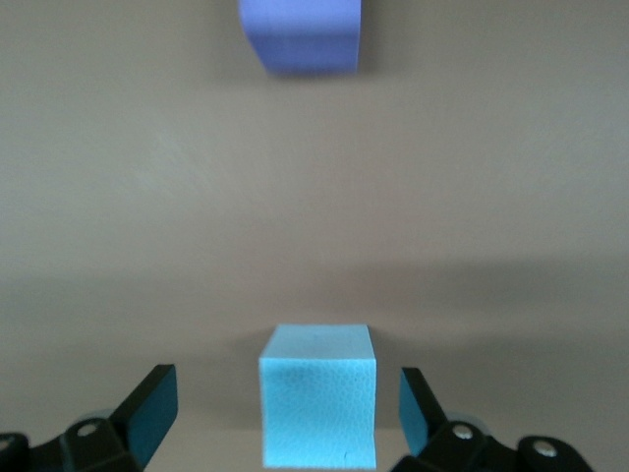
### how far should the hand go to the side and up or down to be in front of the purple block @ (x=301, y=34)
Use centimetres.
0.3 centimeters right; 15.9 centimeters up

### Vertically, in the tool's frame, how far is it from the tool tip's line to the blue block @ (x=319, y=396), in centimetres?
2.3 centimeters down

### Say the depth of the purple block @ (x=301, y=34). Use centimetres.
19.4 centimeters

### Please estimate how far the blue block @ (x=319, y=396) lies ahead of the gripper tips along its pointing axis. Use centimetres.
2.4 centimeters

